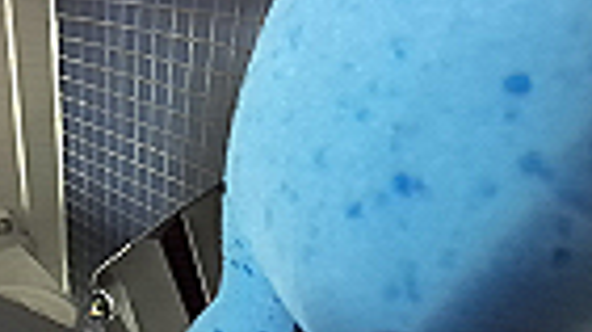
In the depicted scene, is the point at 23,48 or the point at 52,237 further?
the point at 52,237

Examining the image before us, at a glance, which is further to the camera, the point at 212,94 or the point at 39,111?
the point at 39,111

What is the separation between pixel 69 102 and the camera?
0.96 m

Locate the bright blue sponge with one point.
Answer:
[421, 157]

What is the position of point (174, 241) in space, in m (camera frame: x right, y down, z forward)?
(-0.168, 0.104, 0.496)

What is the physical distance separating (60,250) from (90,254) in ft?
0.45

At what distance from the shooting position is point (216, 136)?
742 millimetres

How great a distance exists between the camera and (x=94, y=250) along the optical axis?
105.8 centimetres

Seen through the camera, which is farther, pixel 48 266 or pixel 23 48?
pixel 48 266

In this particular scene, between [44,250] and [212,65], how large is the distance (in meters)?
0.85

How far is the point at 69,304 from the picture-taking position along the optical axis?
81.9cm

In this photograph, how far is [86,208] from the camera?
1030 mm

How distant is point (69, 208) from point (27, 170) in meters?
0.17

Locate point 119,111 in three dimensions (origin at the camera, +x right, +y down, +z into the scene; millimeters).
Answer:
(-431, -134, 869)

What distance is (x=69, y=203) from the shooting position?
1072mm

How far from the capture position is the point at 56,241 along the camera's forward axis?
1106mm

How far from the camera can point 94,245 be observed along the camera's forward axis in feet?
3.46

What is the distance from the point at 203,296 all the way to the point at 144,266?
9.3 cm
